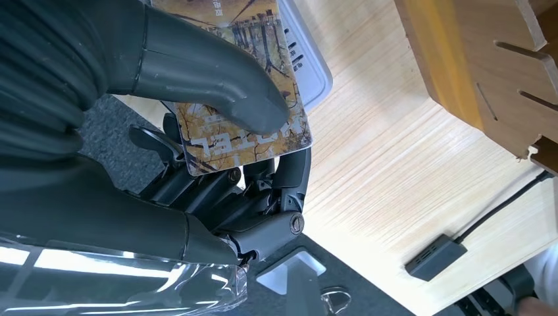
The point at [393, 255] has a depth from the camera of 352 millimetres.
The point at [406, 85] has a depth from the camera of 218 millimetres.
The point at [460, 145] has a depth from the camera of 269 millimetres.
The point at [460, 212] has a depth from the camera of 336 millimetres.
